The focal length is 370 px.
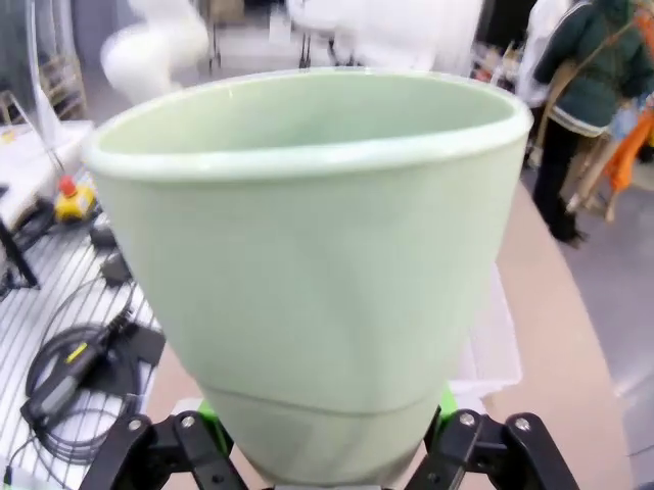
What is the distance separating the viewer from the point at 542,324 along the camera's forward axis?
0.463 m

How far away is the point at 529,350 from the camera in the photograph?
0.432 m

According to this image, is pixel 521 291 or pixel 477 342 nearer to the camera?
pixel 477 342

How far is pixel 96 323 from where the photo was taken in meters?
0.520

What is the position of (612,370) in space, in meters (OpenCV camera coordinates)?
(1.388, 0.547, 1.373)

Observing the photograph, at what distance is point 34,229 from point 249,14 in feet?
11.355

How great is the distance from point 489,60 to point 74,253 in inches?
113.33

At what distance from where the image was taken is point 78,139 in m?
0.840

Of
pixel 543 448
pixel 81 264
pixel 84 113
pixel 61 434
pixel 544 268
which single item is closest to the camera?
pixel 543 448

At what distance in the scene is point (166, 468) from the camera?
0.086 metres

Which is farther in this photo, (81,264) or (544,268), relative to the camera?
(81,264)

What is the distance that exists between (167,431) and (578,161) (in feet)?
7.738

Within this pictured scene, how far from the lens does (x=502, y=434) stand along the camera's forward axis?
86 millimetres

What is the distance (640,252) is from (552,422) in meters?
2.647

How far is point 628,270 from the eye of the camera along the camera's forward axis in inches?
74.60

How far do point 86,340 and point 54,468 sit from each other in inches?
8.26

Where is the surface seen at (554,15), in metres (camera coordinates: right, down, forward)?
(1.144, -1.231, 1.332)

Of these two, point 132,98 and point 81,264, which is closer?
point 132,98

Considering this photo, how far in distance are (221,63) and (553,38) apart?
322.3 cm

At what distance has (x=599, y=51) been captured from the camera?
112.1cm

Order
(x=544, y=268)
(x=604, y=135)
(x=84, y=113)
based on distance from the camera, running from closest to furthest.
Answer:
(x=544, y=268) → (x=604, y=135) → (x=84, y=113)

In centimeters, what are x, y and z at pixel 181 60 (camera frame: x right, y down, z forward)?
(-27.7, -37.2, 59.1)

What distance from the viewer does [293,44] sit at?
335.2 cm
